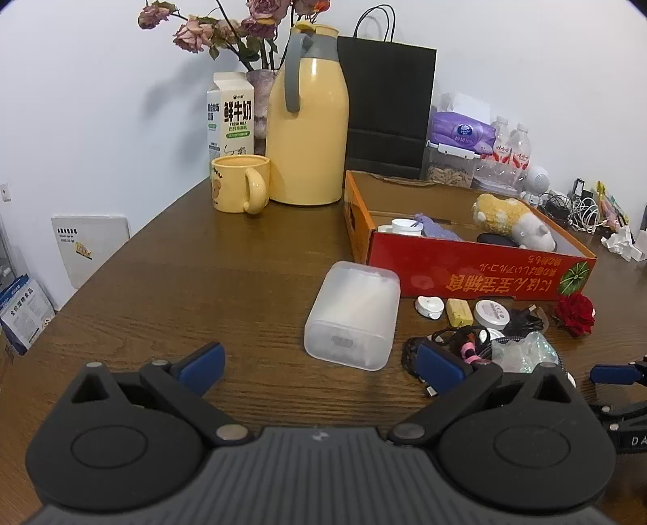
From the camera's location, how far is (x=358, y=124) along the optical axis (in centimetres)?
55.7

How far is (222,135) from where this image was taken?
499mm

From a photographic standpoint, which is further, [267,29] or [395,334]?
[267,29]

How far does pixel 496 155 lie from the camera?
0.61m

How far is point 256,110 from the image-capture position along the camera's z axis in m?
0.52

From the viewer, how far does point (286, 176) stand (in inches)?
18.58

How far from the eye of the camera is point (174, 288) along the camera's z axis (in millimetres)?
284

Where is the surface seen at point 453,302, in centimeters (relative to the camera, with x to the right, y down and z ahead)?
(12.9, 3.1, 27.8)

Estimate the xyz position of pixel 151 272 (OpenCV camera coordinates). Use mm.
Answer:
(-194, 2, 305)

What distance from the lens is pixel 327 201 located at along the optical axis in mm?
502

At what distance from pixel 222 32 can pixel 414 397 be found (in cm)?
65.8

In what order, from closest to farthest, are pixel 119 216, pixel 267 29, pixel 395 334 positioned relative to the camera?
pixel 395 334, pixel 267 29, pixel 119 216

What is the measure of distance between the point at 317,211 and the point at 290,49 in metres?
0.26

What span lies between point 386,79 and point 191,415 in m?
0.62

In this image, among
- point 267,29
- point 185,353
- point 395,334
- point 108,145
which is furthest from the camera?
point 108,145

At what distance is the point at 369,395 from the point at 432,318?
108 mm

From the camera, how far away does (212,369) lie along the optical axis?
12.1cm

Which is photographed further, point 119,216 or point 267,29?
point 119,216

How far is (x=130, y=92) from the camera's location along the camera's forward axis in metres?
0.60

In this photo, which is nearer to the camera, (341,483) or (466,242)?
(341,483)

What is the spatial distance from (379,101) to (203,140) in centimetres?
44.7

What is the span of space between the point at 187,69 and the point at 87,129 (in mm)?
398

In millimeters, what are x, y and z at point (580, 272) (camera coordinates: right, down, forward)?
(335, 3, 284)
